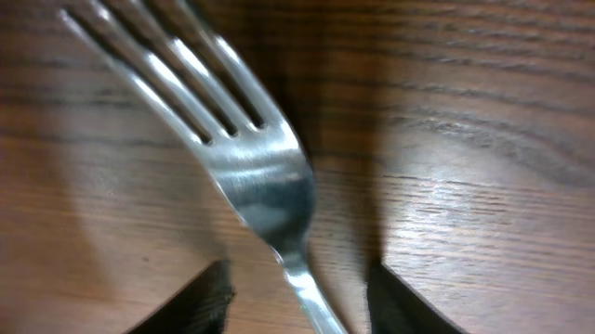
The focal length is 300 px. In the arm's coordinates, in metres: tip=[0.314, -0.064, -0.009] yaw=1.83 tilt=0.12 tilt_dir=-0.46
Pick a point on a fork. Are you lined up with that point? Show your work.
Fork: at (248, 152)
Spot straight below the gripper: (294, 270)
Offset right in the picture ≈ -0.012 m
Offset up in the picture ≈ 0.042 m
Picture right, in the arm's axes = (cos(yaw), sin(yaw)) = (cos(1.83), sin(1.83)) = (-0.256, 0.967)
Picture up, in the arm's axes = (-sin(yaw), cos(yaw)) = (-0.967, -0.256)
Move = offset right × picture right + offset up × picture up = -0.012 × (-0.256, 0.967) + 0.042 × (-0.967, -0.256) = (-0.038, -0.022) m
New position = tip + move = (0.314, -0.064) + (-0.038, -0.022) = (0.276, -0.086) m
Length of the move = √((-0.038)² + (-0.022)²) = 0.044 m
Lined up (within 0.02 m)? 0.044 ≥ 0.02, so no
